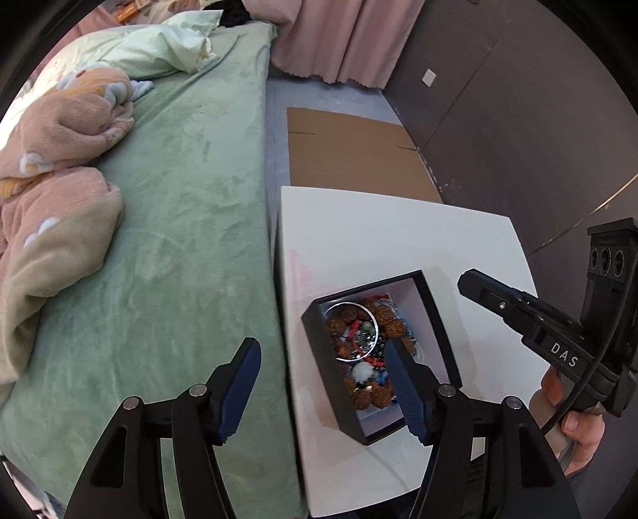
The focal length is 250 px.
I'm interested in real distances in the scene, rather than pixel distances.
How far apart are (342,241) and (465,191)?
2.897 feet

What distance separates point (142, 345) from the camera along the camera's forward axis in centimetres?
17.8

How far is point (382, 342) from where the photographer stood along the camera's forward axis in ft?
0.69

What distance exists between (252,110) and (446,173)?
3.064ft

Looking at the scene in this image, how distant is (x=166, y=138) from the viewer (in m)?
0.27

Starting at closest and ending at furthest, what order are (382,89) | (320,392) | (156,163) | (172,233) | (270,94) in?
(320,392), (172,233), (156,163), (270,94), (382,89)

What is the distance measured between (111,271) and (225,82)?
1.433 feet

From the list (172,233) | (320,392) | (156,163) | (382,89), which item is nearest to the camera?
(320,392)

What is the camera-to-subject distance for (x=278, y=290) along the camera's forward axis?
0.26 metres

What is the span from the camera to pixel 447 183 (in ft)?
3.12

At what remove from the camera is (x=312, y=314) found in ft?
0.61

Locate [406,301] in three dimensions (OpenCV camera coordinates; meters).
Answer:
(0.080, 0.023, 0.222)

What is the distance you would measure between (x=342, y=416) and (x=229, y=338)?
11.8cm

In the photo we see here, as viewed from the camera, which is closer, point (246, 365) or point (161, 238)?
point (246, 365)

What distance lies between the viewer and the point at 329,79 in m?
1.13

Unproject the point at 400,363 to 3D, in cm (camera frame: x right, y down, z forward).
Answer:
(3.2, 3.4, 9.0)

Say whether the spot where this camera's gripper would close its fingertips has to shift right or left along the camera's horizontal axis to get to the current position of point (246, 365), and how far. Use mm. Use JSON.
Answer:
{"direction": "left", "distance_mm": 32}

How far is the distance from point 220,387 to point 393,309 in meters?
0.20

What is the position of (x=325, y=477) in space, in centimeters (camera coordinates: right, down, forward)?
(0.5, 18.4, 17.1)

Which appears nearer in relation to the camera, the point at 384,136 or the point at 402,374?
the point at 402,374

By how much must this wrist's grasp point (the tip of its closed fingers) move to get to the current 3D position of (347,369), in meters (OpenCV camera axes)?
(0.022, 0.040, 0.059)

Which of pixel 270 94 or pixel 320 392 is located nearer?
pixel 320 392

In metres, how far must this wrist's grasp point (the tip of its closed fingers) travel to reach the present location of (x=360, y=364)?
0.08

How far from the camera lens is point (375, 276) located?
26.1cm

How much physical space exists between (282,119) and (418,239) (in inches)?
40.55

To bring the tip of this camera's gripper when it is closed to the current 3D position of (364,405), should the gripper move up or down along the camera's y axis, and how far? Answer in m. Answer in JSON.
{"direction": "down", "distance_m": 0.070}

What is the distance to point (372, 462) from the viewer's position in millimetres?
185
